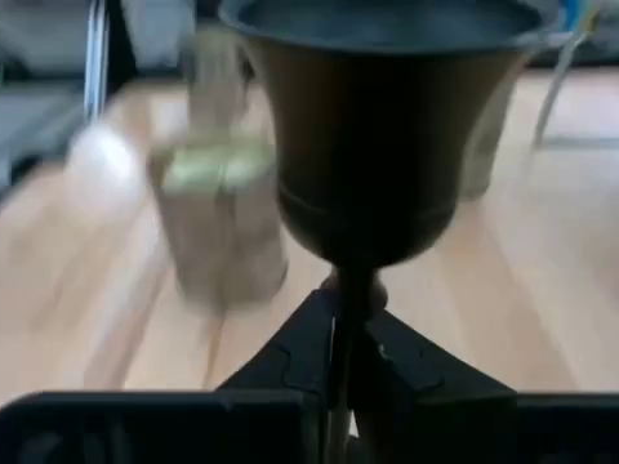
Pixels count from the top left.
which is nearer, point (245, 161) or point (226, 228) Point (226, 228).
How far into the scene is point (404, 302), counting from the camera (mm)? 264 mm.
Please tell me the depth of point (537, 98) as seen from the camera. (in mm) 527 mm.
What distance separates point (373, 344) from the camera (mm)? 75 mm.
